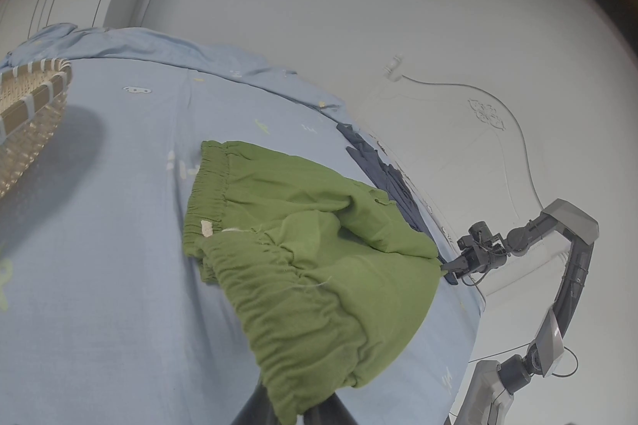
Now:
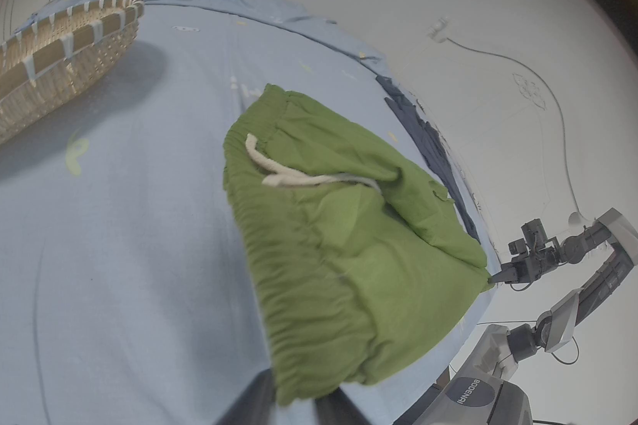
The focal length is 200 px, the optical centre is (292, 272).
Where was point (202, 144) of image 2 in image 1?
[126, 257]
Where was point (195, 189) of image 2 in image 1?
[118, 325]
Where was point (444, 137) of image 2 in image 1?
[408, 176]
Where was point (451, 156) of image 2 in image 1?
[415, 192]
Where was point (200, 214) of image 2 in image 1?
[126, 358]
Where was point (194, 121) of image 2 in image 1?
[119, 222]
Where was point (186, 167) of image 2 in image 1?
[107, 294]
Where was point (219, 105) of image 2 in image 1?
[150, 194]
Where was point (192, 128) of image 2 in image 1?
[115, 234]
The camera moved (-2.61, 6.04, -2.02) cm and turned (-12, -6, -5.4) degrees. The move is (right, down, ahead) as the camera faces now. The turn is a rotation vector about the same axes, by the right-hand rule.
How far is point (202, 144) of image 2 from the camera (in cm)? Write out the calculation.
In image 1: (126, 257)
Lens distortion: too large to triangulate
Depth by eye ≈ 13.9 cm
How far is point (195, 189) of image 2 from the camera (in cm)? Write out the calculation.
In image 1: (118, 325)
Lens distortion: too large to triangulate
Depth by eye ≈ 12.8 cm
